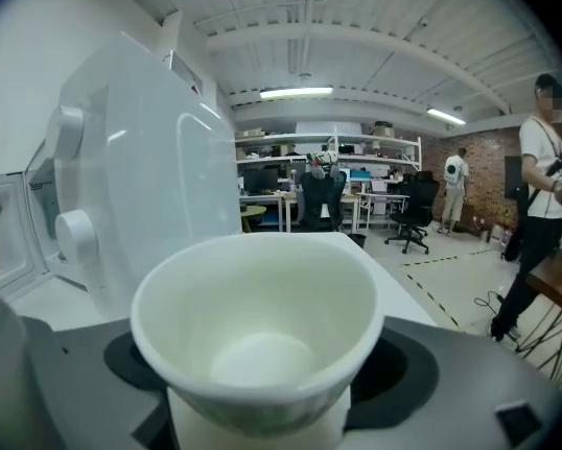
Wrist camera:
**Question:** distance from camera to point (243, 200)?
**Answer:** About 2.48 meters.

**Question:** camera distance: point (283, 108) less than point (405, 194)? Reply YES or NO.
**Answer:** NO

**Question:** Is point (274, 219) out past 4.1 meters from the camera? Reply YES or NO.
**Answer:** NO

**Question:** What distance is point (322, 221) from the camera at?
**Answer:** I'd estimate 1.85 meters.

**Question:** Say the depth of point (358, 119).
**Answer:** Point (358, 119) sits about 3.14 meters away.

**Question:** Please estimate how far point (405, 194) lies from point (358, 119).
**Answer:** They're about 1.99 meters apart.

